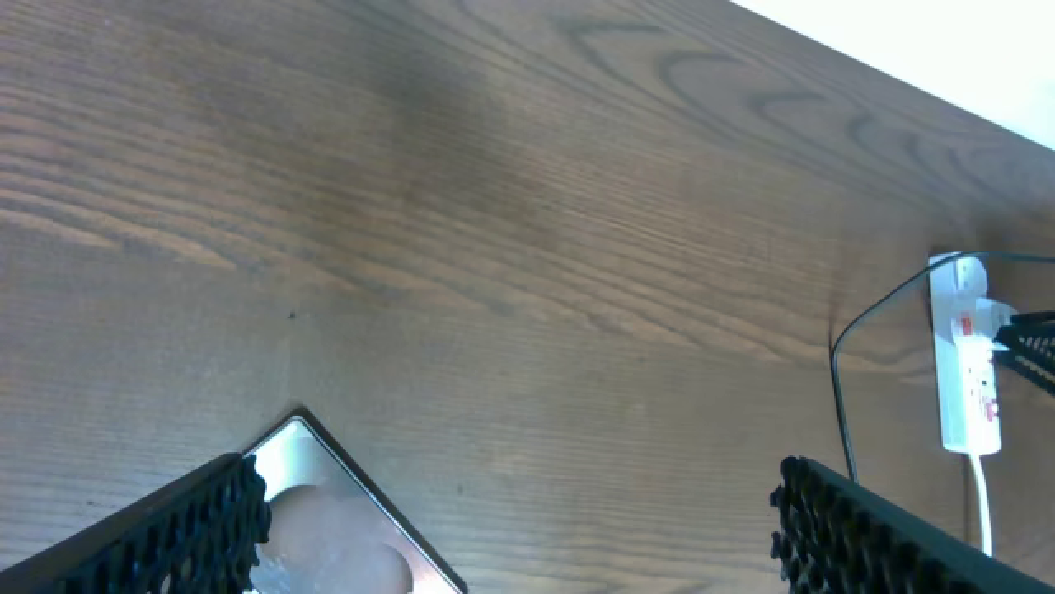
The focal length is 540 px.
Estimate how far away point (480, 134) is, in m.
0.402
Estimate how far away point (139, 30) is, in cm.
32.2
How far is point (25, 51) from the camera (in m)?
0.298
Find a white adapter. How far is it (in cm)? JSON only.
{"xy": [968, 315], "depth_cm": 53.8}
